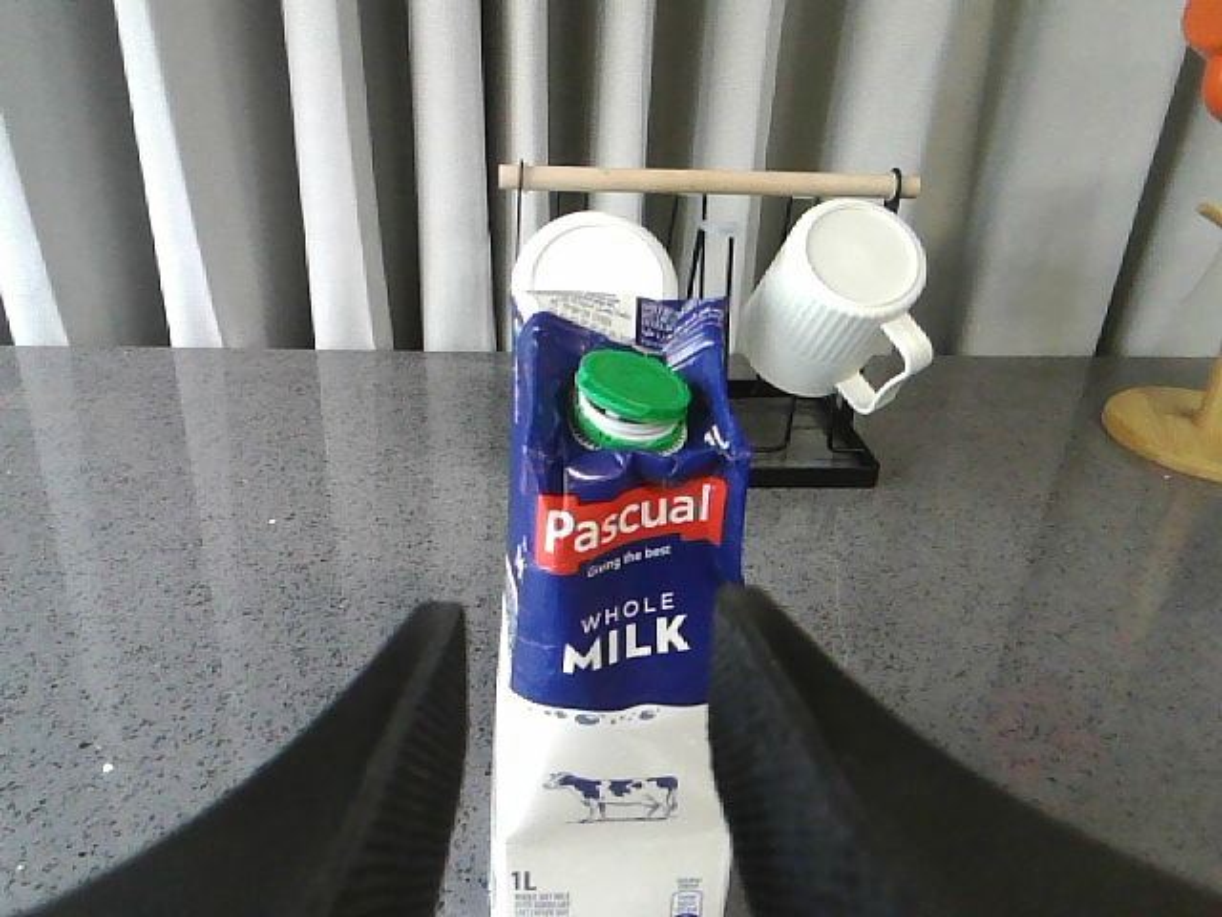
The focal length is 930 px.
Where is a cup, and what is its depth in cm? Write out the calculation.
Pixel: (842, 281)
Opposite edges: (800, 394), (905, 223)
Apparent span = √((905 − 800)² + (394 − 223)²) = 201 px
Physical span ≈ 11.5 cm
Depth = focal length × physical span ÷ apparent span = 930 × 11.5 ÷ 201 = 53.2 cm
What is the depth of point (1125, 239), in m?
0.73
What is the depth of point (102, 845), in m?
0.33
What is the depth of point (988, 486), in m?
0.59
